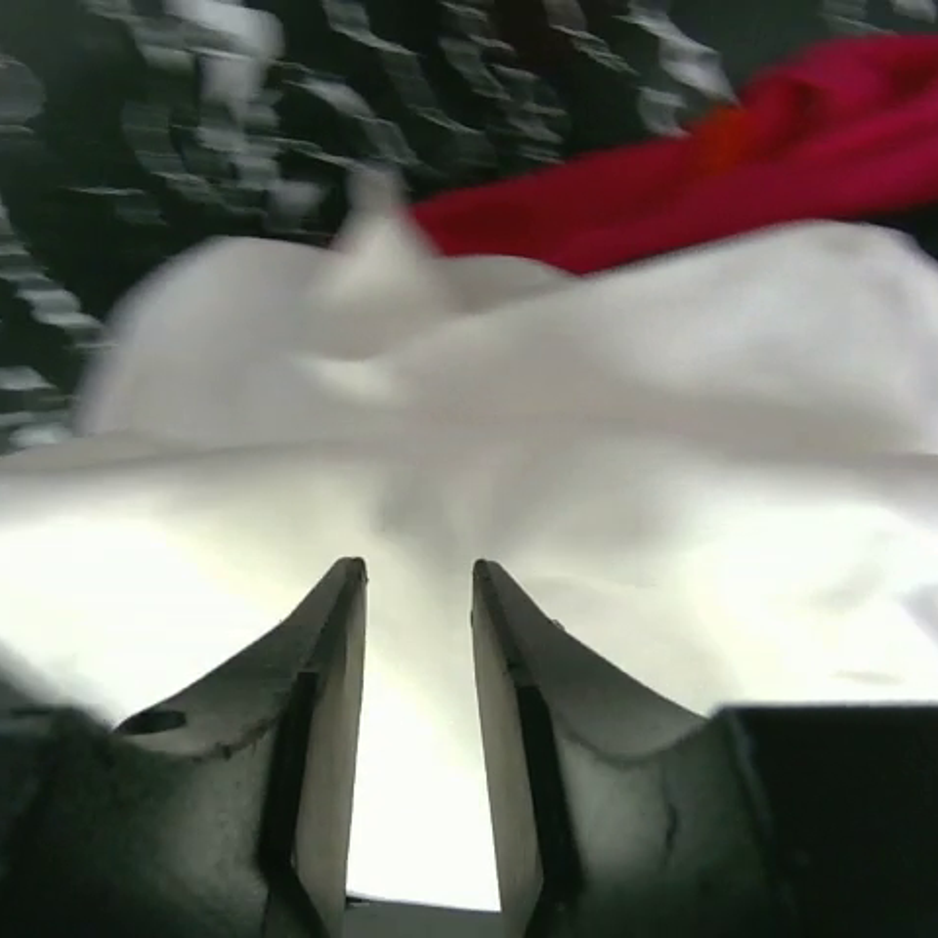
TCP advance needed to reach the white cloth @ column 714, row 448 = 3 centimeters
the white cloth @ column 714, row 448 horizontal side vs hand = right
